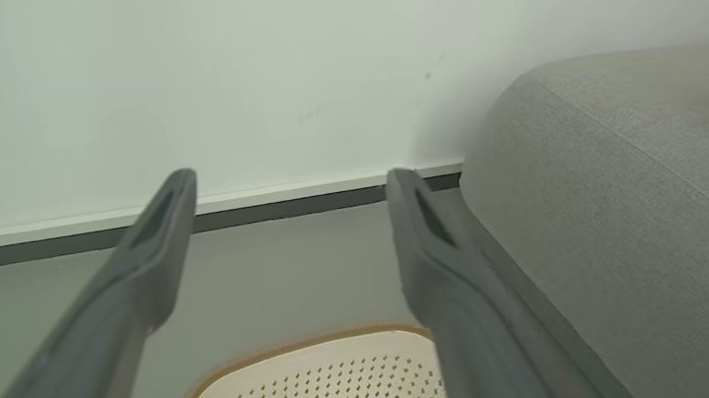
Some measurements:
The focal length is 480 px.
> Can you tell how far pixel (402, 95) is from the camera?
748 millimetres.
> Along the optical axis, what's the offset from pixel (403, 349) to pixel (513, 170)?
106 millimetres.
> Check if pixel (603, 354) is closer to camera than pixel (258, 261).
Yes.
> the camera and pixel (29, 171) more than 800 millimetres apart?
No.
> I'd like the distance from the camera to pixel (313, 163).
759 millimetres.
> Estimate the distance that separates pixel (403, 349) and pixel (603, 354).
224 millimetres.
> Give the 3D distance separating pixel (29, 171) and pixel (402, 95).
546 millimetres.
